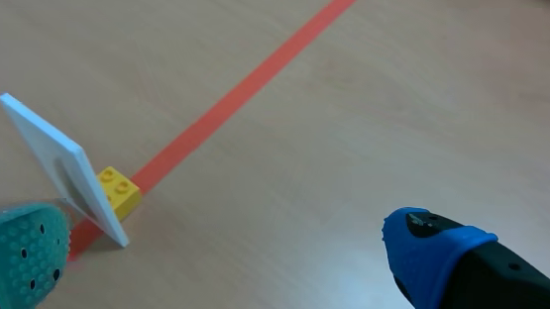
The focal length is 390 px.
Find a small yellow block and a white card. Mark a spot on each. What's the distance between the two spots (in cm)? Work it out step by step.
Small yellow block: at (123, 193), depth ≈ 29.7 cm
White card: at (63, 159), depth ≈ 22.0 cm
Gap in the image plane ≈ 1.7 cm
Depth gap = 29.7 − 22.0 = 7.7 cm
Straight-line distance = √(gap in the image plane² + depth gap²) = √(1.7² + 7.7²) = 7.9 cm
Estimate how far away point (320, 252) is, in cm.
30.5
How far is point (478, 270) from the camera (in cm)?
7.9
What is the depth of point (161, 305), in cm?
27.7
